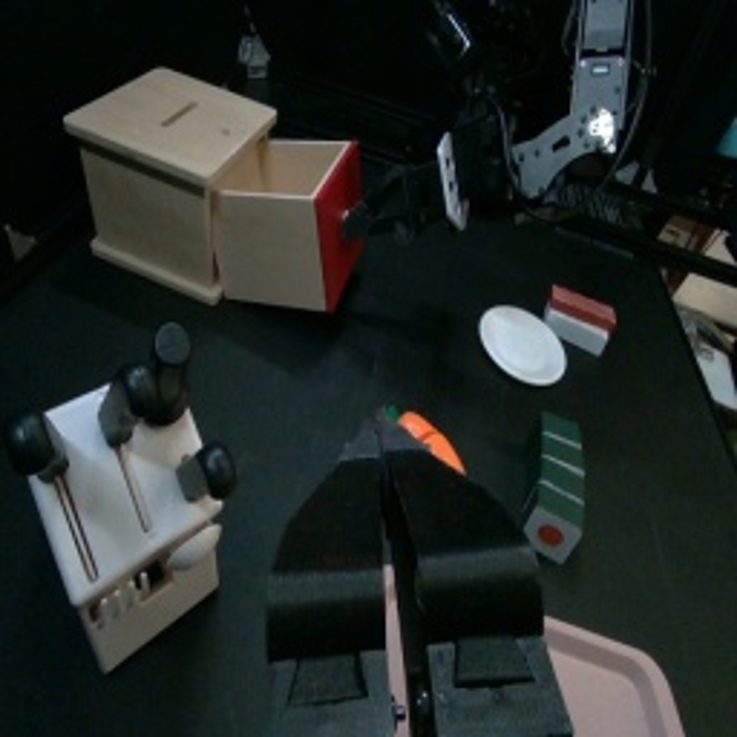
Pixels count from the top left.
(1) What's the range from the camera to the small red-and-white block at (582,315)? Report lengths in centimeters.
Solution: The small red-and-white block at (582,315) has a depth from the camera of 47.9 centimeters.
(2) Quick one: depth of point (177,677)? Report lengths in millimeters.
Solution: Point (177,677) sits 252 millimeters from the camera.
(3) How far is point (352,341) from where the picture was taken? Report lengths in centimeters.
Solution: Relative to the camera, point (352,341) sits at a depth of 43.3 centimeters.
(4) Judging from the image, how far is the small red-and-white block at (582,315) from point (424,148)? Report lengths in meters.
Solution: A string stretched from the small red-and-white block at (582,315) to point (424,148) would measure 0.306 meters.
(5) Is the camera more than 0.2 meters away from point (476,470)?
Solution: Yes
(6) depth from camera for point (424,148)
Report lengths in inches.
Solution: The estimated depth of point (424,148) from the camera is 25.9 inches.
